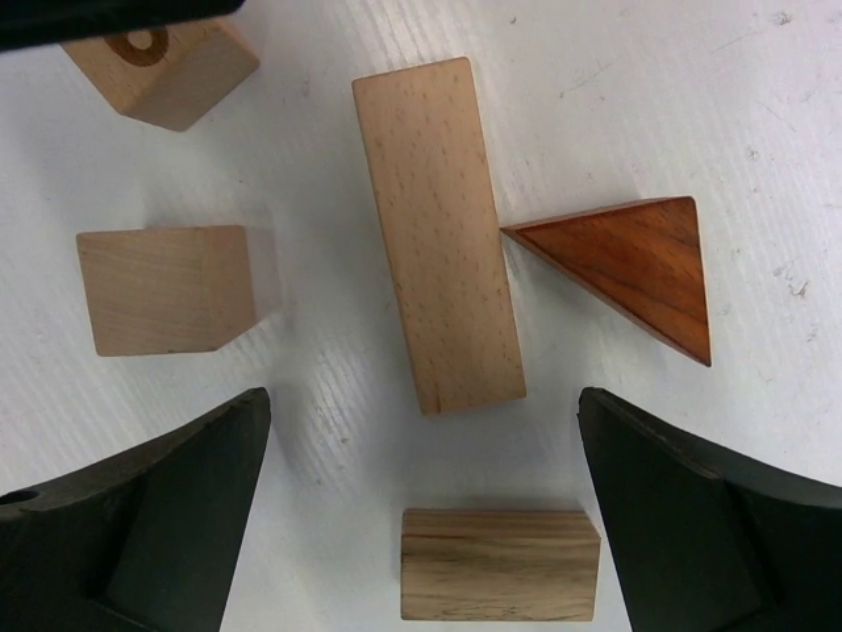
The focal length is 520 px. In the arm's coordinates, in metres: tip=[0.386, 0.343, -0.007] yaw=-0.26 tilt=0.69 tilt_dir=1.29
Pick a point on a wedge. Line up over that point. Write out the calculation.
Wedge: at (632, 270)
Spot straight below the gripper: (426, 386)
Gap right in the image ≈ 0.047 m
Gap up in the image ≈ 0.035 m
Image right, in the arm's axes = (cos(yaw), sin(yaw)) = (cos(-0.26), sin(-0.26)) = (0.966, -0.257)
Image up, in the arm's axes = (-sin(yaw), cos(yaw)) = (0.257, 0.966)
Move = gap right * image right + gap up * image up = 0.047 * (0.966, -0.257) + 0.035 * (0.257, 0.966) = (0.054, 0.022) m
New position = tip + move = (0.386, 0.343) + (0.054, 0.022) = (0.440, 0.365) m
Length of the move = sqrt(0.054^2 + 0.022^2) = 0.058 m
Lined up already (within 0.02 m)? 0.058 >= 0.02, so no
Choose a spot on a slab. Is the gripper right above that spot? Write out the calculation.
Slab: at (438, 237)
Spot straight below the gripper: (426, 386)
Gap right in the image ≈ 0.002 m
Gap up in the image ≈ 0.042 m
Image right, in the arm's axes = (cos(yaw), sin(yaw)) = (cos(-0.26), sin(-0.26)) = (0.966, -0.257)
Image up, in the arm's axes = (-sin(yaw), cos(yaw)) = (0.257, 0.966)
Move = gap right * image right + gap up * image up = 0.002 * (0.966, -0.257) + 0.042 * (0.257, 0.966) = (0.013, 0.040) m
New position = tip + move = (0.386, 0.343) + (0.013, 0.040) = (0.399, 0.383) m
Length of the move = sqrt(0.013^2 + 0.040^2) = 0.042 m
Lined up (within 0.02 m)? 0.042 >= 0.02, so no
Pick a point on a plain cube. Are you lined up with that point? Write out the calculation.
Plain cube: at (165, 291)
Spot straight below the gripper: (426, 386)
Gap right in the image ≈ -0.063 m
Gap up in the image ≈ 0.030 m
Image right, in the arm's axes = (cos(yaw), sin(yaw)) = (cos(-0.26), sin(-0.26)) = (0.966, -0.257)
Image up, in the arm's axes = (-sin(yaw), cos(yaw)) = (0.257, 0.966)
Move = gap right * image right + gap up * image up = -0.063 * (0.966, -0.257) + 0.030 * (0.257, 0.966) = (-0.053, 0.045) m
New position = tip + move = (0.386, 0.343) + (-0.053, 0.045) = (0.333, 0.388) m
Length of the move = sqrt((-0.053)^2 + 0.045^2) = 0.070 m
Lined up (within 0.02 m)? 0.070 >= 0.02, so no
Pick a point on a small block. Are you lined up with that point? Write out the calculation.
Small block: at (497, 562)
Spot straight below the gripper: (426, 386)
Gap right in the image ≈ 0.020 m
Gap up in the image ≈ -0.054 m
Image right, in the arm's axes = (cos(yaw), sin(yaw)) = (cos(-0.26), sin(-0.26)) = (0.966, -0.257)
Image up, in the arm's axes = (-sin(yaw), cos(yaw)) = (0.257, 0.966)
Move = gap right * image right + gap up * image up = 0.020 * (0.966, -0.257) + (-0.054) * (0.257, 0.966) = (0.005, -0.057) m
New position = tip + move = (0.386, 0.343) + (0.005, -0.057) = (0.391, 0.286) m
Length of the move = sqrt(0.005^2 + (-0.057)^2) = 0.057 m
Lined up (within 0.02 m)? 0.057 >= 0.02, so no
